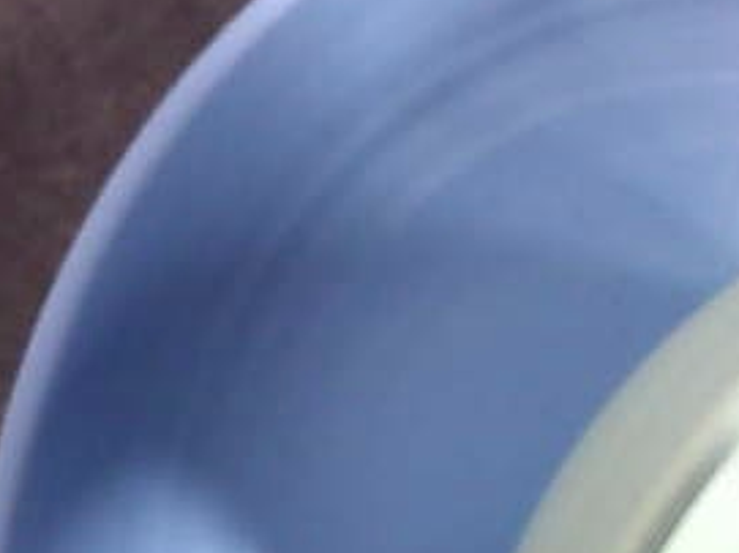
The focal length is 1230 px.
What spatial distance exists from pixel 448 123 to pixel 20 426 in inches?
2.51

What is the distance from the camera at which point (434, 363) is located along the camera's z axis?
0.161 meters

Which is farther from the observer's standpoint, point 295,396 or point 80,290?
point 295,396

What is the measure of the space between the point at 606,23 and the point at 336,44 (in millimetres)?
39

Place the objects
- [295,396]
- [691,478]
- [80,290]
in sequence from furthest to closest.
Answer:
[295,396] > [80,290] > [691,478]

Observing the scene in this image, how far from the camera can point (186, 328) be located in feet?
0.476

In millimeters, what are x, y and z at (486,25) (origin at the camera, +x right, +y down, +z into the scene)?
(14, -30, 155)

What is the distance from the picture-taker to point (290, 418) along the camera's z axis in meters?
0.155

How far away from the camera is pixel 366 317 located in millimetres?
159

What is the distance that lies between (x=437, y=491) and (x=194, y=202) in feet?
0.166

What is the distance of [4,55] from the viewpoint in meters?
0.157

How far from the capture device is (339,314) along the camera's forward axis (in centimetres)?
15.7

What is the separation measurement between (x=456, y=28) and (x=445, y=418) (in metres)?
0.049

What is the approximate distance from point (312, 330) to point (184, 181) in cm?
2.8

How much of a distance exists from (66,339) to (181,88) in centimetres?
2.9

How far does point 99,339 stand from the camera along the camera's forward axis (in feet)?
0.449

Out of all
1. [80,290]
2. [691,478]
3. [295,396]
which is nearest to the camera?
[691,478]

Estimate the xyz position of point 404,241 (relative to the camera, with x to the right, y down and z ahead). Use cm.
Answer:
(0.5, -0.4, 15.9)

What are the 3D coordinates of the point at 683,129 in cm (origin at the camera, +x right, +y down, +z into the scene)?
(4.2, -2.0, 16.6)

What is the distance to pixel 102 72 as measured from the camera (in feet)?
0.520

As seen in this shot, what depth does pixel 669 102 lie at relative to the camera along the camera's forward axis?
165 millimetres

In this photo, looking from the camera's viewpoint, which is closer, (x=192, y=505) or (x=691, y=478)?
(x=691, y=478)
